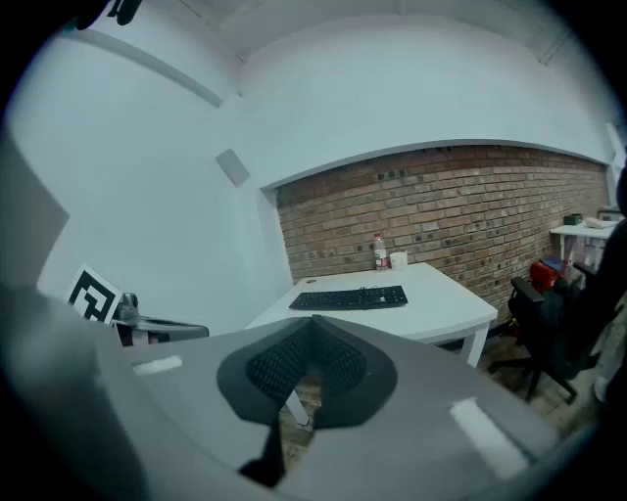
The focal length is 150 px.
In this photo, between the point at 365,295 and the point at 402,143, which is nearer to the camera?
the point at 365,295

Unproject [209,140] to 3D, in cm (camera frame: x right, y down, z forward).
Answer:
(-64.1, -64.6, 68.1)

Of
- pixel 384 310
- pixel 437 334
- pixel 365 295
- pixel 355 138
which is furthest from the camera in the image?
pixel 355 138

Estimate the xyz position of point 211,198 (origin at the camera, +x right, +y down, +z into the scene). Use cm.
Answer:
(-55.7, -25.9, 69.1)

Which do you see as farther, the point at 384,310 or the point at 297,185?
the point at 297,185

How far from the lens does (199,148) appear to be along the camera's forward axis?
62.1cm

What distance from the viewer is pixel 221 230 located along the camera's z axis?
0.733 m

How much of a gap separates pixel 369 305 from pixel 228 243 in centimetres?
75.9

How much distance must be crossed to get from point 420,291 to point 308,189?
33.07 inches

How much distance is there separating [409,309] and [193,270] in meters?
0.851

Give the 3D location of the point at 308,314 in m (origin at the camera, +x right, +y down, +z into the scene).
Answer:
(-0.022, 0.252, 0.516)

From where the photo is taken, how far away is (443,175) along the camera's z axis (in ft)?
2.212

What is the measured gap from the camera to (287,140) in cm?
76.5

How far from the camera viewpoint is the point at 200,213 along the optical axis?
0.624 meters

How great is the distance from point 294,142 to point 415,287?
95.7 centimetres

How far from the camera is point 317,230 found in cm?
95.6

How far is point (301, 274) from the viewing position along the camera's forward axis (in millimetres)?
1026

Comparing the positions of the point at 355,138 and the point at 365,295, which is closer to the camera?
the point at 365,295

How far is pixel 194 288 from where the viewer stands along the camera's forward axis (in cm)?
54.0

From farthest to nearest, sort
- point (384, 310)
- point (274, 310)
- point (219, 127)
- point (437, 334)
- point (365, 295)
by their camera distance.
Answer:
point (219, 127) → point (274, 310) → point (365, 295) → point (384, 310) → point (437, 334)

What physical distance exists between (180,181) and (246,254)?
540 mm

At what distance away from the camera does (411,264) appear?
30.78 inches

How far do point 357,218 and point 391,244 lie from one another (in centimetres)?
25.6
